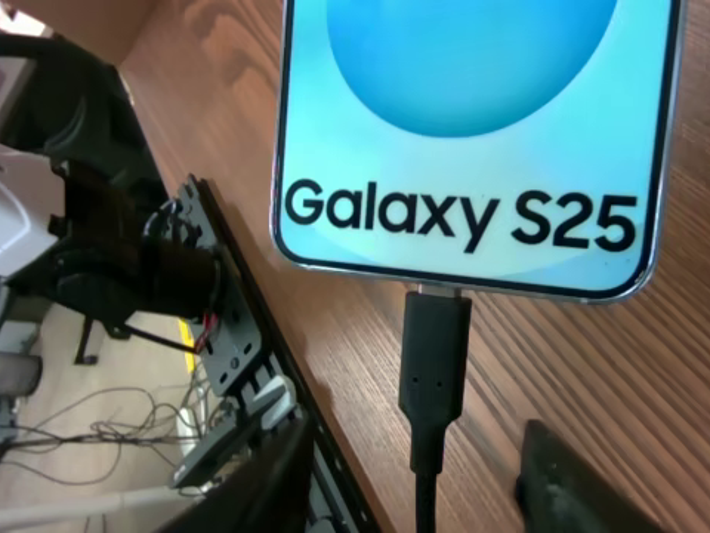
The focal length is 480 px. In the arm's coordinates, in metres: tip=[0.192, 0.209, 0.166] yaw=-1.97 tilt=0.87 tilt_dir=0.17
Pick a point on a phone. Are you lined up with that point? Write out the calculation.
Phone: at (475, 123)
Spot straight below the gripper: (415, 441)
Gap right in the picture ≈ 0.024 m
Gap up in the picture ≈ 0.052 m
Picture right, in the arm's axes = (cos(yaw), sin(yaw)) = (cos(-1.97), sin(-1.97)) = (-0.389, -0.921)
Picture up, in the arm's axes = (-sin(yaw), cos(yaw)) = (0.921, -0.389)
Move = gap right × picture right + gap up × picture up = 0.024 × (-0.389, -0.921) + 0.052 × (0.921, -0.389) = (0.039, -0.042) m
New position = tip + move = (0.192, 0.209) + (0.039, -0.042) = (0.231, 0.167) m
Distance to move = √(0.039² + (-0.042)²) = 0.057 m
Lined up (within 0.02 m)? 0.057 ≥ 0.02, so no
